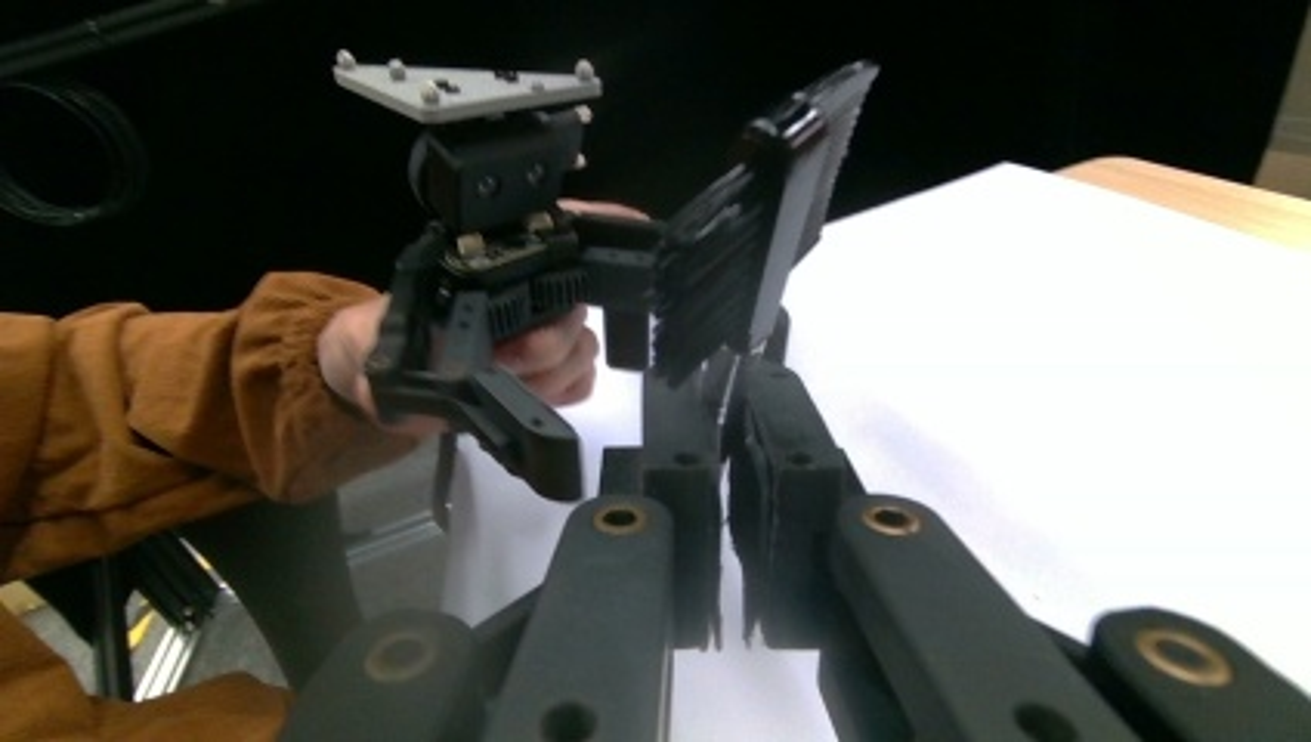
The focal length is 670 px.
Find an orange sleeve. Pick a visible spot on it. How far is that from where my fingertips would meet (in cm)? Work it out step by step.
Where the fingertips would meet: pixel (706, 420), depth ≈ 11.2 cm
Orange sleeve: pixel (174, 415), depth ≈ 32.8 cm
Forward = object depth − fingertip depth = 32.8 − 11.2 = 21.6 cm
Right of the fingertips ≈ -24.4 cm
Down from the fingertips ≈ 1.4 cm
Distance = √(forward² + right² + down²) = √(21.6² + (-24.4)² + 1.4²) = 32.6 cm
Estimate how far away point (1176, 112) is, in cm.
100.2
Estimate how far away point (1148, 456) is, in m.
0.28
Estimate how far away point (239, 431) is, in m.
0.33
